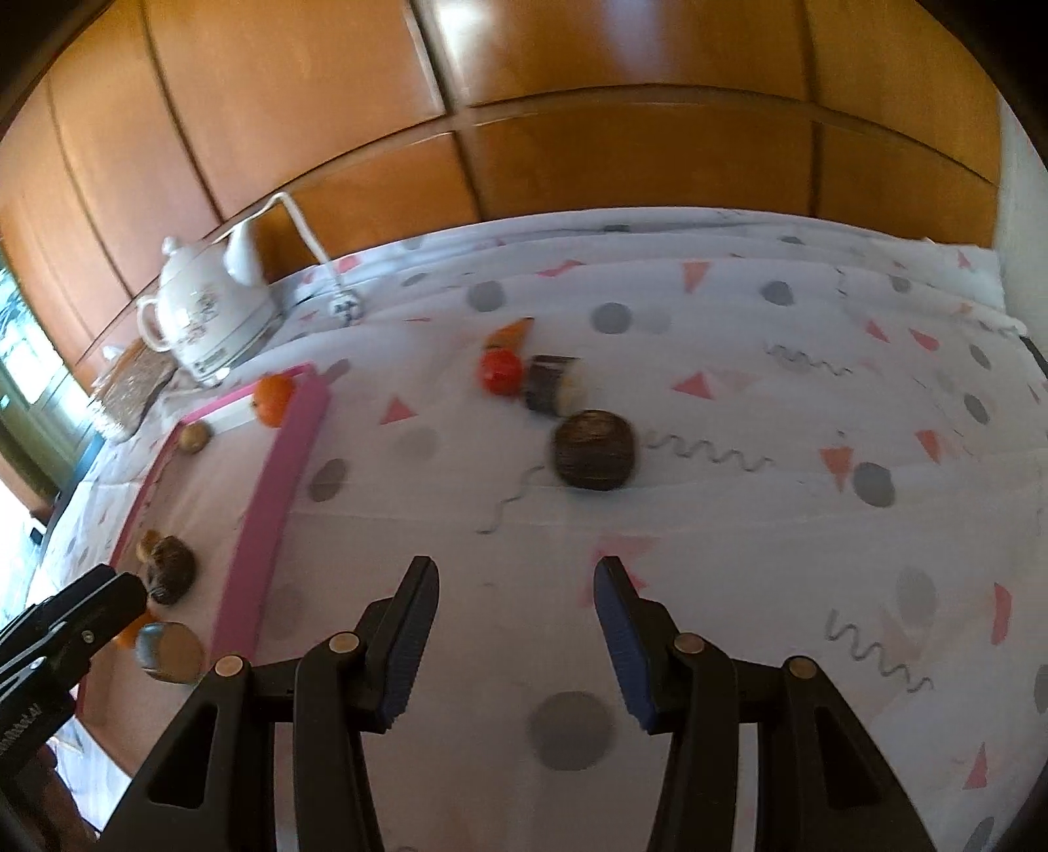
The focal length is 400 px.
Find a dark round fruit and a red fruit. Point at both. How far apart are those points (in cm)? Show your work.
Dark round fruit: at (595, 445), depth ≈ 17.8 cm
Red fruit: at (500, 371), depth ≈ 22.9 cm
Gap across the image ≈ 6.3 cm
Depth gap = 22.9 − 17.8 = 5.1 cm
Total distance = √(gap across the image² + depth gap²) = √(6.3² + 5.1²) = 8.1 cm
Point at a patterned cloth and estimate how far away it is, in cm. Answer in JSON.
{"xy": [835, 398], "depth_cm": 18.5}
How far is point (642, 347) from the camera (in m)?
0.246
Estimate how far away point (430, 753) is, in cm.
11.9
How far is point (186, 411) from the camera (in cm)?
33.8
